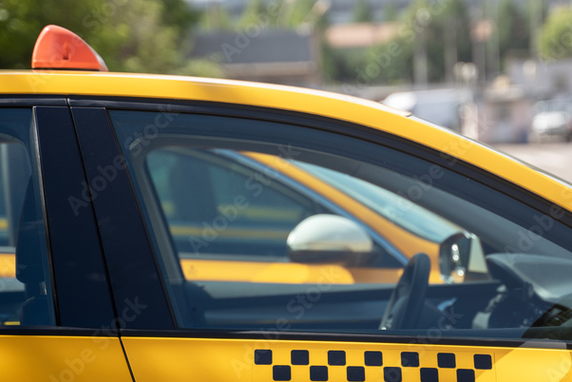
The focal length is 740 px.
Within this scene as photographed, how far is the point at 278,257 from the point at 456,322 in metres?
2.03

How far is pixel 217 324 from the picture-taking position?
2.14 m

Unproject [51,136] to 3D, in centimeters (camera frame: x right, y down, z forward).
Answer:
(-51, -12, 165)

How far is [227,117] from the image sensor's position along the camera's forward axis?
1.67 meters

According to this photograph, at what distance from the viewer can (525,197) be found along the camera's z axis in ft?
5.17

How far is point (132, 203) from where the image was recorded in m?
1.62

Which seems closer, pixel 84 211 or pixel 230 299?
pixel 84 211

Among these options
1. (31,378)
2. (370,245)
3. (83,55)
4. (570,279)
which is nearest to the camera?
(31,378)

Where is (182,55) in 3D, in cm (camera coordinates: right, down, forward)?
(-376, -497, 2761)

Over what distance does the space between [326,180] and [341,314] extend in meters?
1.75

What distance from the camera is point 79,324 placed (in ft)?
5.08

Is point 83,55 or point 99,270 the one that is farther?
point 83,55

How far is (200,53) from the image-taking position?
4396 cm

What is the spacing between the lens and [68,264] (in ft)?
5.22

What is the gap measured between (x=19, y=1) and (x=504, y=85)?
56583 mm

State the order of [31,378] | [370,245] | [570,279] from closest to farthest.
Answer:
[31,378], [570,279], [370,245]

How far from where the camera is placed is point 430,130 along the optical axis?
163cm

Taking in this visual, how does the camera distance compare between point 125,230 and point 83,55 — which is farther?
point 83,55

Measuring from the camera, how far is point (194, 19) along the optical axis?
85.9 feet

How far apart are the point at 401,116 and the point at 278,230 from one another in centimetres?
382

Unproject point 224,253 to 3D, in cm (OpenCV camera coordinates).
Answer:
(-36, 37, 440)

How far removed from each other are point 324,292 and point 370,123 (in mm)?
1282

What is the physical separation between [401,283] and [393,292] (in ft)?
0.41
